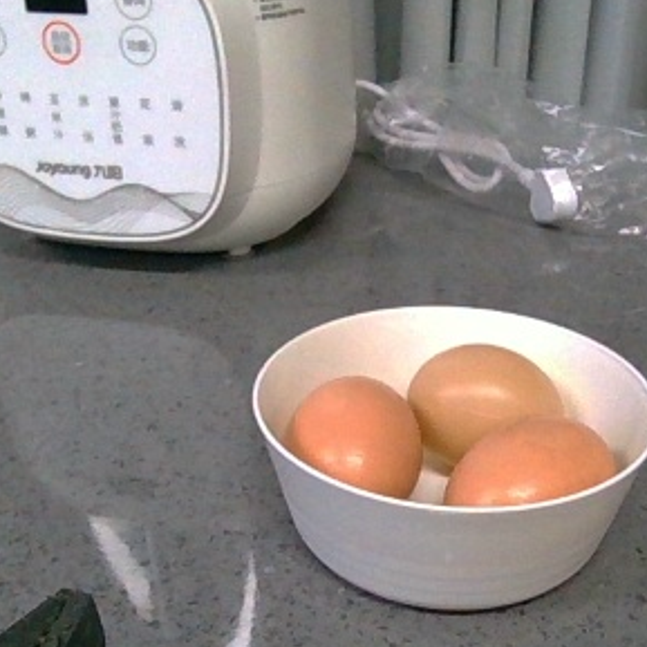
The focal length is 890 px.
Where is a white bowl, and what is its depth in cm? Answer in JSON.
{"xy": [426, 554], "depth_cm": 22.7}
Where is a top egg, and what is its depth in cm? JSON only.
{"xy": [471, 390], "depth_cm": 27.9}
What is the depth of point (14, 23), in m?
0.393
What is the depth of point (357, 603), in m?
0.253
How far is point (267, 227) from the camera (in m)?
0.460
